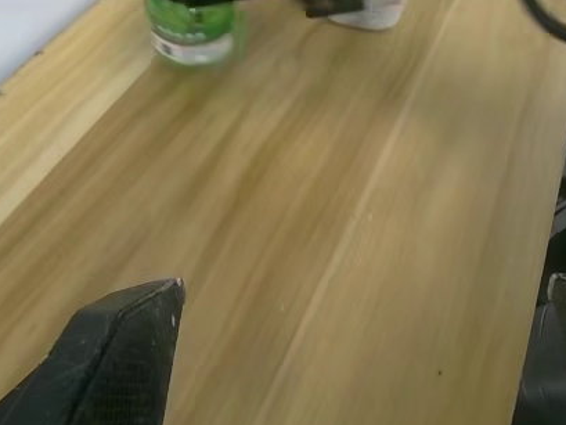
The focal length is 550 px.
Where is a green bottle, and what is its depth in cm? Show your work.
Pixel: (194, 36)
Endpoints: (153, 28), (233, 37)
Size in the image = √((233 − 153)² + (37 − 28)²) = 81 px
True size ≈ 4.1 cm
Depth = focal length × true size ÷ size in the image = 550 × 4.1 ÷ 81 = 27.8 cm
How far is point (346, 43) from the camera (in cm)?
35.6
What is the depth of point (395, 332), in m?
0.258
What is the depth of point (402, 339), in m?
0.257
